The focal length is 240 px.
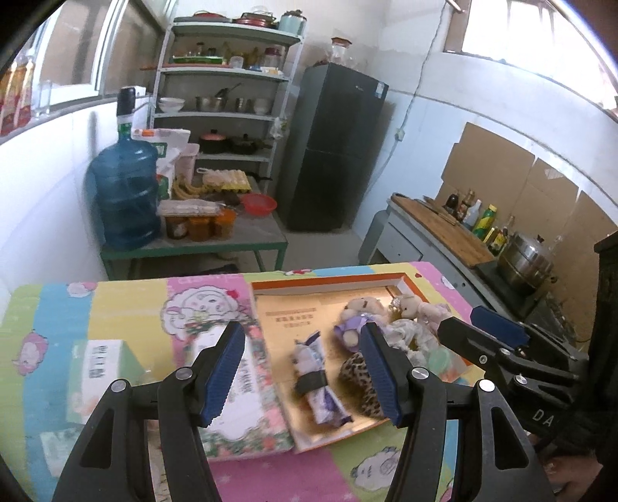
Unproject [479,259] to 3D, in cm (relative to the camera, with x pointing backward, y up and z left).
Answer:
(-88.4, 2.4, -80.0)

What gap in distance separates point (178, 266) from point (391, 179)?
179.8 centimetres

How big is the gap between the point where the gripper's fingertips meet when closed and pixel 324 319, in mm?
219

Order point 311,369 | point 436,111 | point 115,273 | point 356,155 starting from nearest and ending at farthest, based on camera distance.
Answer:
point 311,369 → point 115,273 → point 436,111 → point 356,155

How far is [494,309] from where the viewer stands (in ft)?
2.321

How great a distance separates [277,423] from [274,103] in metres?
2.202

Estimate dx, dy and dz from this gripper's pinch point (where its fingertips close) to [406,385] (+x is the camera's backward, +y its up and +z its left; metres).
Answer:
(0.061, -0.007, -0.036)

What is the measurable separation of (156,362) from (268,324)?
0.517 feet

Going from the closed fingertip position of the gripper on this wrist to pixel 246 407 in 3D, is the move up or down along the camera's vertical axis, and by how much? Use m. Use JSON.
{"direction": "down", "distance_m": 0.085}

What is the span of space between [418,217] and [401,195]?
54.0 centimetres

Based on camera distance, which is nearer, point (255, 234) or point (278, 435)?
point (278, 435)

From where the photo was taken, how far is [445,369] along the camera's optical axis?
27.8 cm

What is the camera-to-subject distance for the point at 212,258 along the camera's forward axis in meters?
1.544

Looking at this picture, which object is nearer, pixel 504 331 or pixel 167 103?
pixel 504 331

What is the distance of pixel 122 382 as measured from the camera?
61 millimetres

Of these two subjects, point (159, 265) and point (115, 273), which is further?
point (159, 265)

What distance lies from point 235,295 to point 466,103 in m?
1.825

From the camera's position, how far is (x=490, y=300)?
71.2 cm

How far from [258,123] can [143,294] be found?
2005 millimetres

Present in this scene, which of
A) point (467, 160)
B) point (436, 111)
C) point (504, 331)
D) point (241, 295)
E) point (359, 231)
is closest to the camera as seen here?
point (504, 331)

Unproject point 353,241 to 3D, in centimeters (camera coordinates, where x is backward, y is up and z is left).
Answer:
(-227.8, 22.7, -47.6)

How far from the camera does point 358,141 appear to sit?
1.763 meters

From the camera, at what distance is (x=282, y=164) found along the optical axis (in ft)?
6.909

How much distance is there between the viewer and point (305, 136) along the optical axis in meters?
1.657

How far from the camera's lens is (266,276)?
39.4cm

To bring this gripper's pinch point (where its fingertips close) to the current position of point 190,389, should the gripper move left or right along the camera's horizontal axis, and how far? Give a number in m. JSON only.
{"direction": "left", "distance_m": 0.040}

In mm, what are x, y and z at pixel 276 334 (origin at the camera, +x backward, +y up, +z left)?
(-303, -92, 37)
